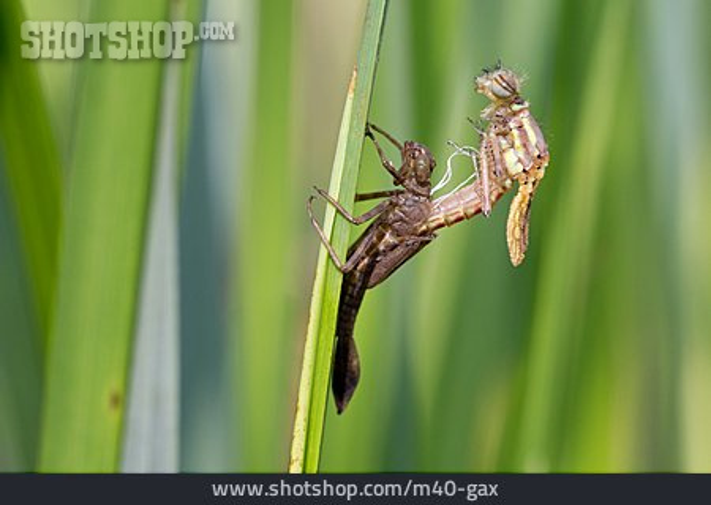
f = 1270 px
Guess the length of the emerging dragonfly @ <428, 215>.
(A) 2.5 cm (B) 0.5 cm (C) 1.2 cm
A
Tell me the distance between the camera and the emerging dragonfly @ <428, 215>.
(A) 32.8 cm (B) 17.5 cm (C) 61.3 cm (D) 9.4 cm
D
